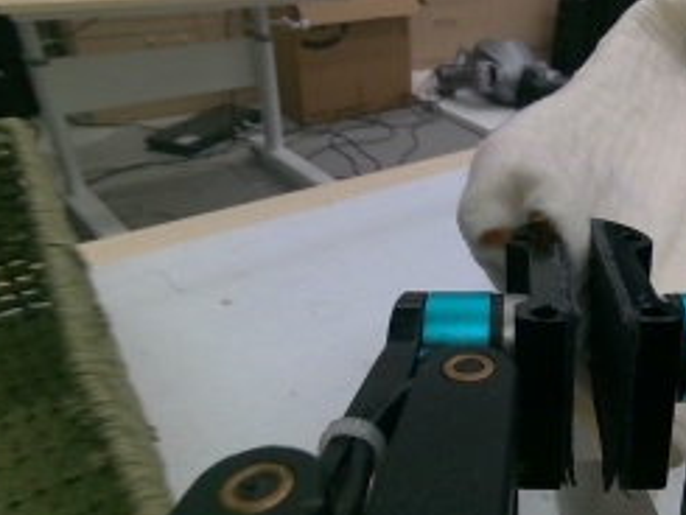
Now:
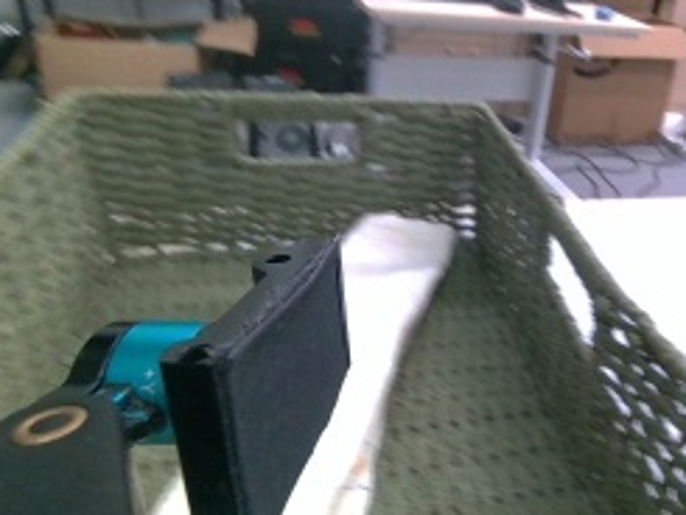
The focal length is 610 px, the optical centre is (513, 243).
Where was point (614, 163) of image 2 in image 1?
[370, 133]
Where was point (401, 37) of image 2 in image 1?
[74, 34]
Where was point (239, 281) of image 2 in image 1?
out of view
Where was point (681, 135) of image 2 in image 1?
[432, 92]
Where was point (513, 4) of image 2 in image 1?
out of view
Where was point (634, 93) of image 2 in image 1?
[373, 57]
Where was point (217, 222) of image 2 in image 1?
out of view
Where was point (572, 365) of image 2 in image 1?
hidden
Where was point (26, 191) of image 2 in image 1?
out of view
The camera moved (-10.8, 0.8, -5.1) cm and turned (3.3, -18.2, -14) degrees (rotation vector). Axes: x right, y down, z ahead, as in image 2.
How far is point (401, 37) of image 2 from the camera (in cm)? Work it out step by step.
Same point in image 1: (74, 34)
Lens distortion: small
Without the rotation = (74, 34) rotated by (-3.3, 18.2, 14) degrees = (371, 35)
Disparity in x = 371 - 401 = -30 px
Pixels from centre = 371 - 513 = -142 px
Depth = (focal length · move right - pixels from centre · move ahead) / disparity = (610 · (-10.8) - (-142) · (-5.1)) / (-30) = (-6588 - 724.2) / (-30) = -7312.2 / (-30) = 243.7 cm
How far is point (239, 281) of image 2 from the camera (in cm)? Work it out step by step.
Same point in image 1: out of view, so can't triangulate
Depth by eye ≈ 40.8 cm
